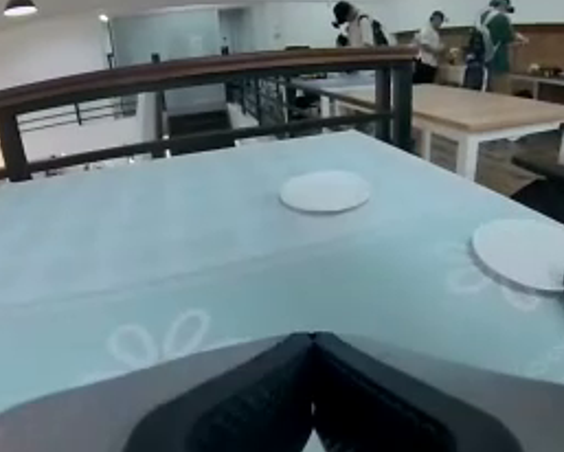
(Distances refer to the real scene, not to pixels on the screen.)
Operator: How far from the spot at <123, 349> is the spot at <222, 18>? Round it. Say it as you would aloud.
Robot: six hundred fifty centimetres
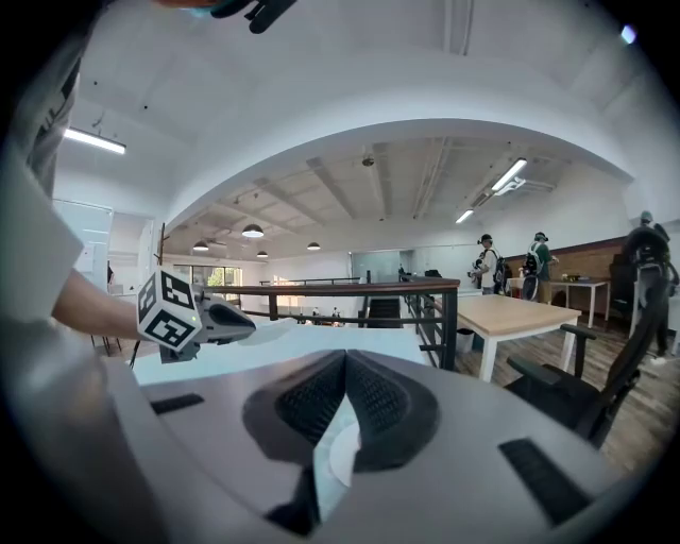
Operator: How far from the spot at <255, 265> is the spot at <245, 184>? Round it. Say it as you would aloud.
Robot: five hundred seventy-seven centimetres
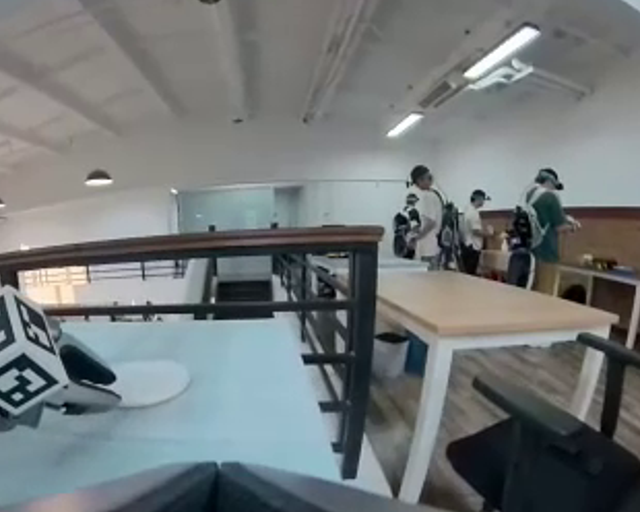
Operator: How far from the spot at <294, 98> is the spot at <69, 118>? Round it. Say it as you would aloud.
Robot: four hundred sixteen centimetres
